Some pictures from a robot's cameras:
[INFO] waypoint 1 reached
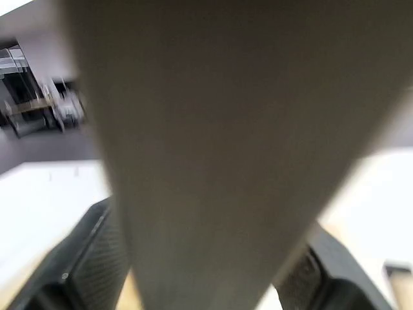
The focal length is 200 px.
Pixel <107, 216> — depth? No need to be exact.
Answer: Estimated at 7 centimeters.
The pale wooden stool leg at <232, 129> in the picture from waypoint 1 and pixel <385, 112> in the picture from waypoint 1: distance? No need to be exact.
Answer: roughly 4 centimeters
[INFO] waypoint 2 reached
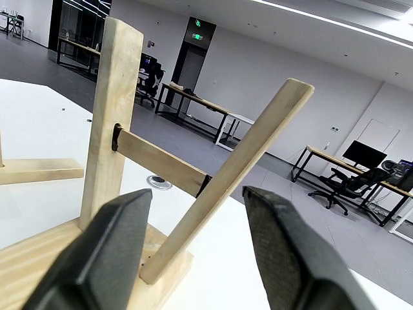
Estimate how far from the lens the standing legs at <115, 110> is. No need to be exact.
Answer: The camera is 18 centimeters from the standing legs at <115, 110>.
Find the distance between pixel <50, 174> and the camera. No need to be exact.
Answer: Pixel <50, 174> sits about 30 centimeters away.
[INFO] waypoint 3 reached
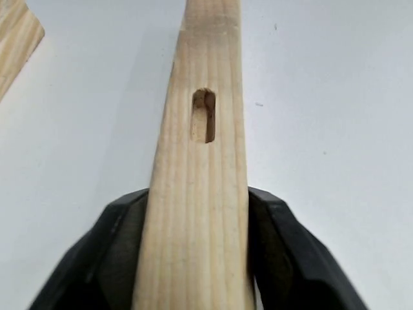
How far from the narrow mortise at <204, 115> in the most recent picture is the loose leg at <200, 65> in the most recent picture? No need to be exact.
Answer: About 3 centimeters, straight-line.
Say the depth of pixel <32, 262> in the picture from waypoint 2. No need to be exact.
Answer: Estimated at 19 centimeters.
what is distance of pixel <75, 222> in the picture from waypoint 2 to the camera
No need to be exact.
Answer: That's 25 centimeters.
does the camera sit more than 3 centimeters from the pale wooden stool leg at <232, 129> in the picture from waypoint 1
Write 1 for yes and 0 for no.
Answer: 1
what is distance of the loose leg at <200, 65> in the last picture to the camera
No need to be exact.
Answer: 11 centimeters or so.
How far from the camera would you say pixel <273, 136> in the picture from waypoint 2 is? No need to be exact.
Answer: 14 centimeters.
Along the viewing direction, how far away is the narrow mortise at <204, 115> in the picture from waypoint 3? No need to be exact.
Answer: That's 10 centimeters.
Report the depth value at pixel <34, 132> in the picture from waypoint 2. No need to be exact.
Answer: Looks like 40 centimeters.
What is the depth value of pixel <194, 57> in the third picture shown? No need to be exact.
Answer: Depth: 11 centimeters.
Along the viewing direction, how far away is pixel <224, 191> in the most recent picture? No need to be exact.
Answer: It's roughly 8 centimeters from the lens.
